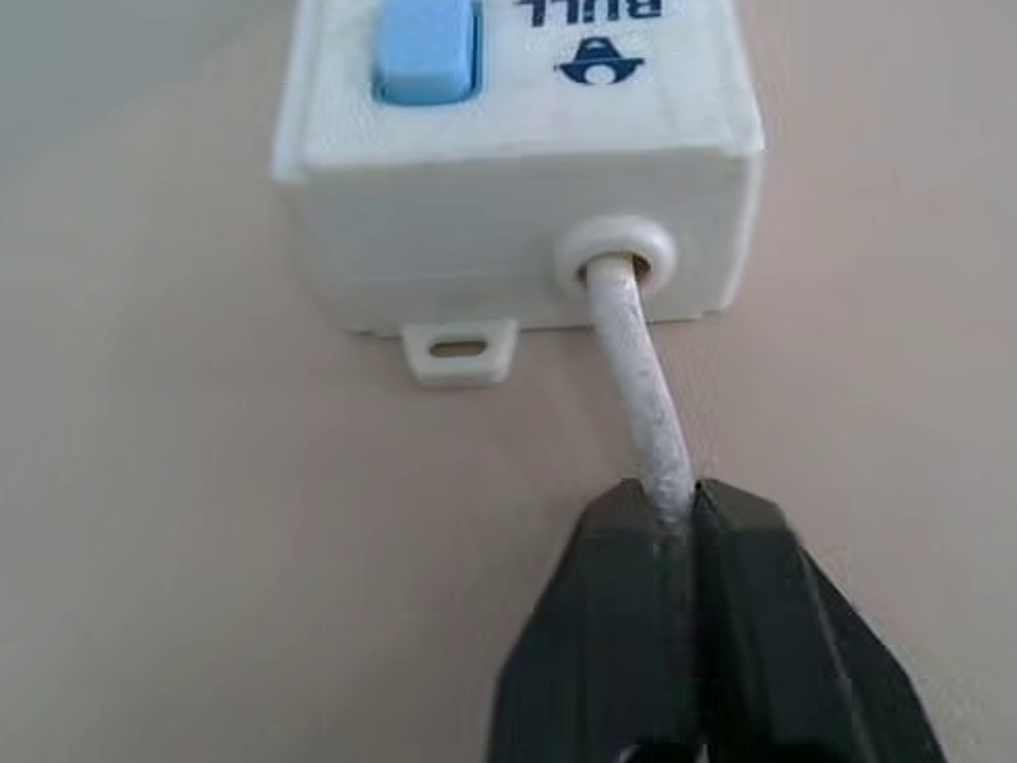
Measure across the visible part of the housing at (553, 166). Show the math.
Actual span ≈ 5.8 cm
Opposite edges: (273, 166), (761, 166)
Span in pixels = 761 - 273 = 488 px
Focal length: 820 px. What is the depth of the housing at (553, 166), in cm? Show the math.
Distance = focal length * actual span / span in pixels = 820 * 5.8 / 488 = 9.7 cm
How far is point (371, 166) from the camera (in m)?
0.094
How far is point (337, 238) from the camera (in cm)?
10.3
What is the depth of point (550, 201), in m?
0.100
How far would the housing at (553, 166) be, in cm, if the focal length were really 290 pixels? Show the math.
Distance = focal length * actual span / span in pixels = 290 * 5.8 / 488 = 3.4 cm
